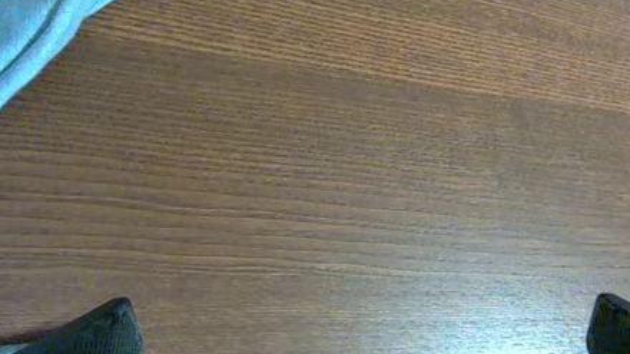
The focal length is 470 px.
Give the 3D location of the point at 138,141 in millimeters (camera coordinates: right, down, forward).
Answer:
(-79, -16, 219)

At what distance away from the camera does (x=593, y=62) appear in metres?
0.263

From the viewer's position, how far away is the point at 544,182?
0.862 feet

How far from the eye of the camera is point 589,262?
27.4 centimetres

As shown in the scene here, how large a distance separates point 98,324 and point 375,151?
0.569ft

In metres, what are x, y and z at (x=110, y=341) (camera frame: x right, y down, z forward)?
(-0.037, 0.030, 0.091)

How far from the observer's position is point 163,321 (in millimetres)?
227

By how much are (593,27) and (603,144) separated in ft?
0.235

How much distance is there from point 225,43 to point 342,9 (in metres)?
0.061

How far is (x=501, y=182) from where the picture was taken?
0.257 m

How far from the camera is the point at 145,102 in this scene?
21.8cm

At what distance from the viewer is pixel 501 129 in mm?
255

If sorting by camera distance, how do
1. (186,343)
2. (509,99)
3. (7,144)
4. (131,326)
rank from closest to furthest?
(131,326) < (7,144) < (186,343) < (509,99)

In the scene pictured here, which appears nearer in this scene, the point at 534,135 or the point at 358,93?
the point at 358,93

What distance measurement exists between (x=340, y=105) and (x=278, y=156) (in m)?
0.040

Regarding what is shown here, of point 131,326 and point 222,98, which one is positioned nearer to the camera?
point 131,326

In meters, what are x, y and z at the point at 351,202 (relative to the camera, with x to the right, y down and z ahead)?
(0.019, 0.013, 0.241)

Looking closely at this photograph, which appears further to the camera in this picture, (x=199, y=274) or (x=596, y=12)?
(x=596, y=12)

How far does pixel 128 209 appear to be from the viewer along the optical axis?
0.723 feet

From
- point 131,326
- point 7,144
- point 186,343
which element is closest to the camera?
point 131,326

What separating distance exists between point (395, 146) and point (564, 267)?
0.438 ft

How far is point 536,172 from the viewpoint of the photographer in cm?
26.1

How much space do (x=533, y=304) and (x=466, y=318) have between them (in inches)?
1.80
